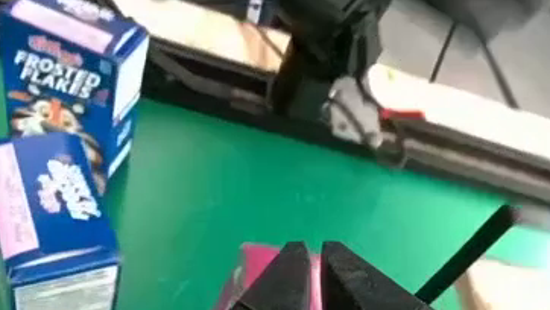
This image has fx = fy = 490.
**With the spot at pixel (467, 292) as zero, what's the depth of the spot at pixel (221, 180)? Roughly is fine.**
0.20 metres

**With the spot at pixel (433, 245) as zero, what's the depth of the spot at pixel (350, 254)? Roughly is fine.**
-0.33 metres

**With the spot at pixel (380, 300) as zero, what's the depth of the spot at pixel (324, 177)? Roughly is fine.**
0.37 metres

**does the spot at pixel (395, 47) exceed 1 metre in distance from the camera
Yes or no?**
yes

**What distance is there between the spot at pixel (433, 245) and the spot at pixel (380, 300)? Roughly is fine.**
0.38 metres

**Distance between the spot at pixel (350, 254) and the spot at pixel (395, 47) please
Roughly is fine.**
2.62 metres

